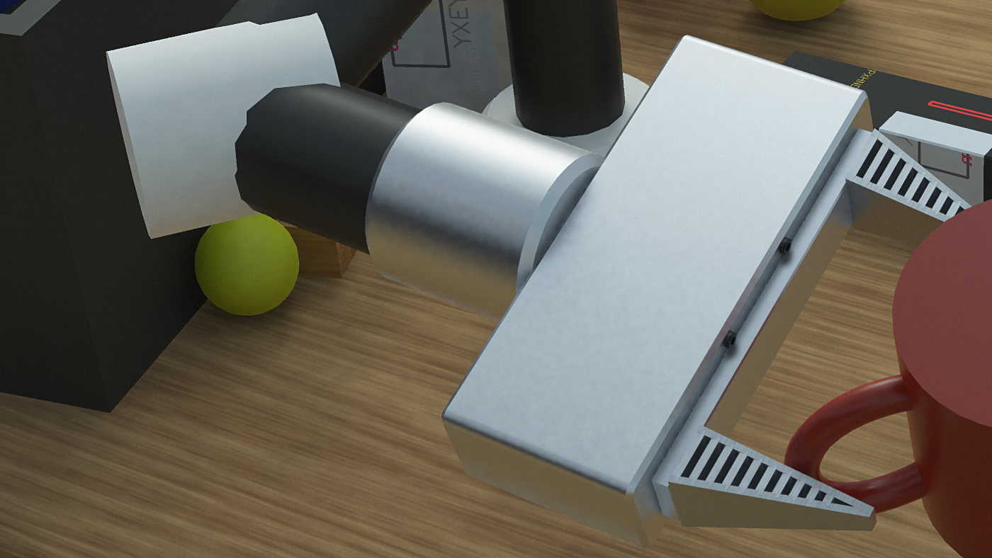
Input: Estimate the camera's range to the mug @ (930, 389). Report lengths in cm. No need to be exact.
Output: 65 cm
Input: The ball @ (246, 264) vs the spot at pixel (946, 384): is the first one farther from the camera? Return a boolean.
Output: true
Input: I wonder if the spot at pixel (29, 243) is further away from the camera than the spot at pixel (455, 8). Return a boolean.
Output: false
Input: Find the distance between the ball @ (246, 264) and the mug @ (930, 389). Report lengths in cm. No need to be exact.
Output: 43 cm
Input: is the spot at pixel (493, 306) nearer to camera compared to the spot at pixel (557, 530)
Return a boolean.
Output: true
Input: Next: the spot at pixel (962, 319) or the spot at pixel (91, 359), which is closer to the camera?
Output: the spot at pixel (962, 319)
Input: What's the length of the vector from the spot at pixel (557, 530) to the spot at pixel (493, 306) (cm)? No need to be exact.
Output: 19 cm
